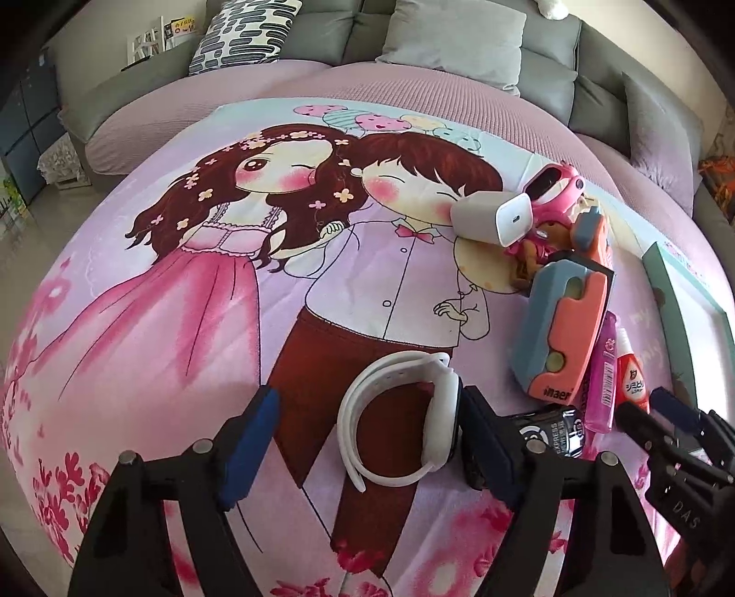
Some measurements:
- How far back from the lens is the point at (x=237, y=209), in cm?
- About 17.5 centimeters.
- I'd like to know which is nearer the camera: the white smartwatch at pixel (x=404, y=427) or the point at (x=543, y=183).
- The white smartwatch at pixel (x=404, y=427).
- Tell me how far into the scene the white charger at pixel (x=494, y=218) sits, measured from the camera. Measure in cm.
- About 14.6 centimeters.
- Which would the camera see as farther away: the point at (x=598, y=275) or the point at (x=294, y=173)?
- The point at (x=294, y=173).
- How far apart are the point at (x=237, y=209) and the white charger at pixel (x=494, y=218) in real space, point to point, in cm?
- About 17.0 centimeters.
- Along the viewing direction, how far away is the point at (x=453, y=409), in cm?
- About 9.7 centimeters.
